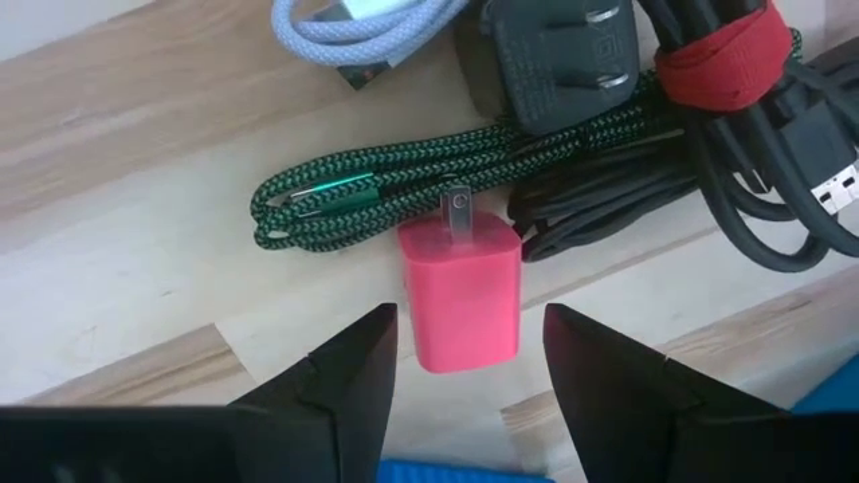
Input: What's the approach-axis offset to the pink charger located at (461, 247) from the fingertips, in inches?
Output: 0.7 inches or so.
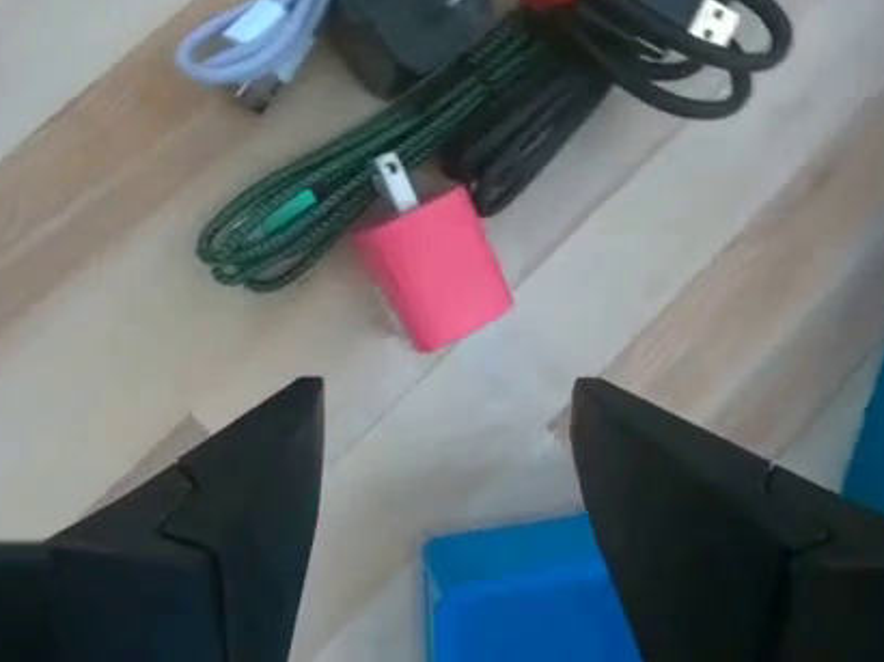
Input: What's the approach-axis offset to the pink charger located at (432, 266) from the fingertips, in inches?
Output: 3.4 inches or so.
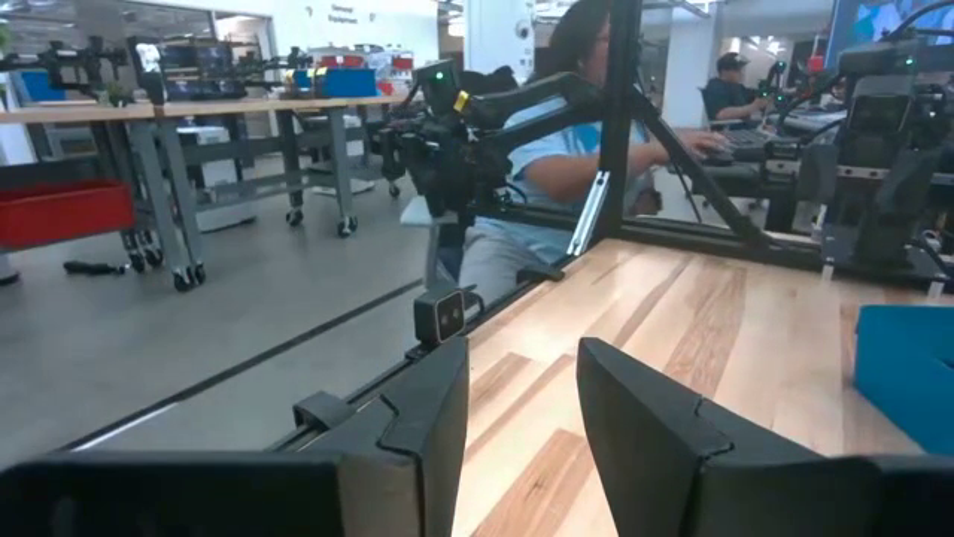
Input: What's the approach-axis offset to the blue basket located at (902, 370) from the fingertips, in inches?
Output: 8.0 inches or so.
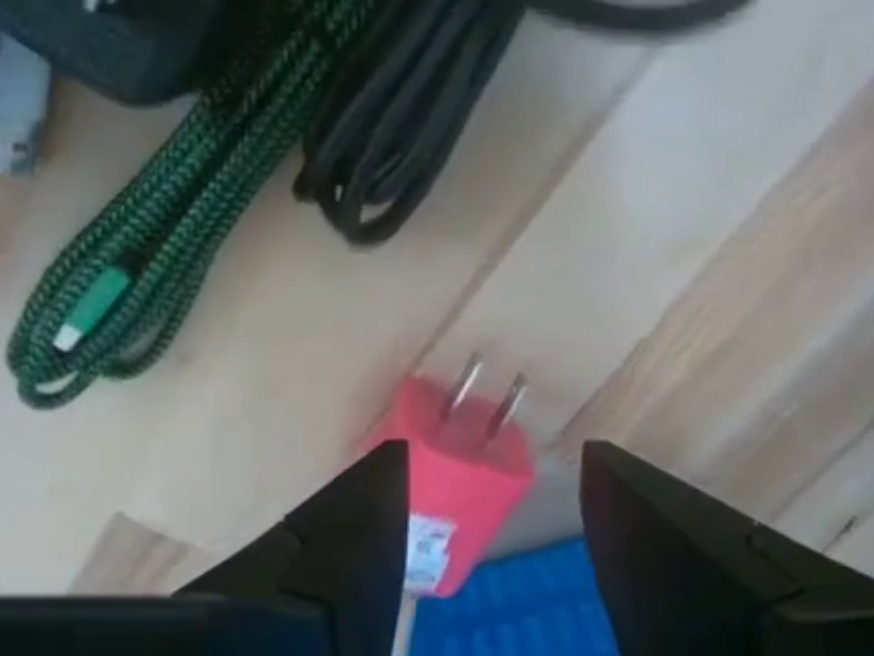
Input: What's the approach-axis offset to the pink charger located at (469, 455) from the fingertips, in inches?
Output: 1.4 inches or so.
